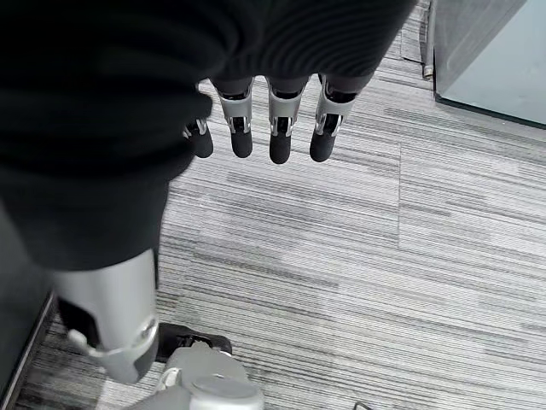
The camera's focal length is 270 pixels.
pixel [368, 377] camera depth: 536 mm.
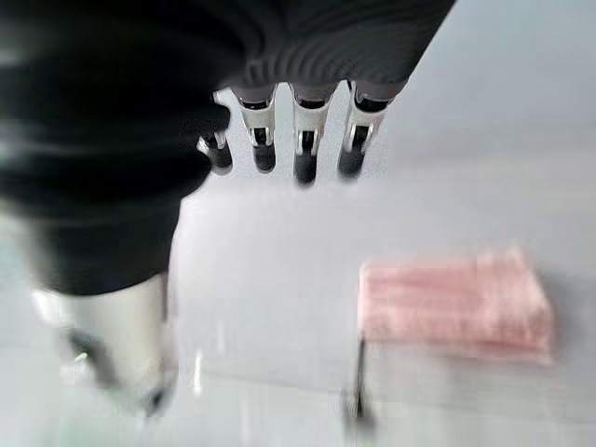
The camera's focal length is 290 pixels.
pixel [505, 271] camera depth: 642 mm.
